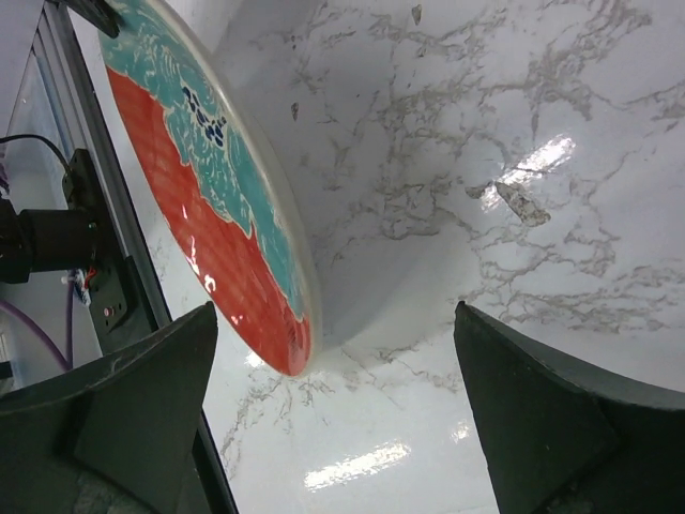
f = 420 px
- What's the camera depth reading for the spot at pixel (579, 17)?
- about 15.9 cm
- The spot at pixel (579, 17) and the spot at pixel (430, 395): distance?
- about 17.6 cm
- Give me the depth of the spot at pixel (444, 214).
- about 20.0 cm
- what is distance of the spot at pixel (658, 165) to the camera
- about 14.7 cm
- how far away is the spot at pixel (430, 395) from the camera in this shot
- about 21.1 cm
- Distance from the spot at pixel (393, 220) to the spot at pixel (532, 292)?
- about 7.6 cm
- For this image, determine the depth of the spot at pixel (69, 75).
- about 48.3 cm
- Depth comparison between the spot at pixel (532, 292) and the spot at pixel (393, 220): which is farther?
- the spot at pixel (393, 220)
